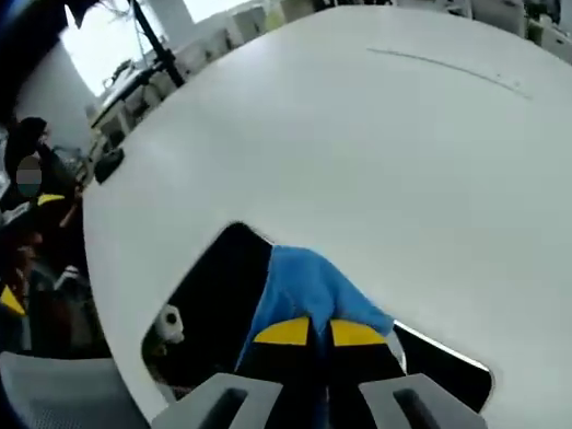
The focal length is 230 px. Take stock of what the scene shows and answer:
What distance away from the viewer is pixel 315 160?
0.205 metres

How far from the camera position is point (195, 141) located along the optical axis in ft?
0.983

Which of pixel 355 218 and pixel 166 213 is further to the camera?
pixel 166 213

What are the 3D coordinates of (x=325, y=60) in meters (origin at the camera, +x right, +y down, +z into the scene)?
(0.061, -0.263, 0.328)

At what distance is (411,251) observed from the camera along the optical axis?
0.135m

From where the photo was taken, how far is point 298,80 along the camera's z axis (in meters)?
0.308

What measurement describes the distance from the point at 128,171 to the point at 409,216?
436 millimetres

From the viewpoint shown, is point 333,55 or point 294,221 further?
point 333,55

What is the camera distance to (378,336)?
8.2cm

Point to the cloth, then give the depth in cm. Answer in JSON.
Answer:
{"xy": [313, 287], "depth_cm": 11.6}

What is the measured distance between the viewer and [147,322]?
6.70 inches

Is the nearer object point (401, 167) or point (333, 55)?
point (401, 167)

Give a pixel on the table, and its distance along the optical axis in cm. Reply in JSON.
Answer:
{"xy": [385, 155], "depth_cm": 18.2}

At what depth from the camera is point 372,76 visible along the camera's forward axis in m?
0.263

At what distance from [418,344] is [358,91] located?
0.273 metres

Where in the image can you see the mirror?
(203, 308)

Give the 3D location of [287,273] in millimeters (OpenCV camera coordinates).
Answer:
(0, 33, 127)

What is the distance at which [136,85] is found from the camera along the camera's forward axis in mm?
562

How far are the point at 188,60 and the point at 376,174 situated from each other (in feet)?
12.700

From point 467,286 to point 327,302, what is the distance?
0.094 meters
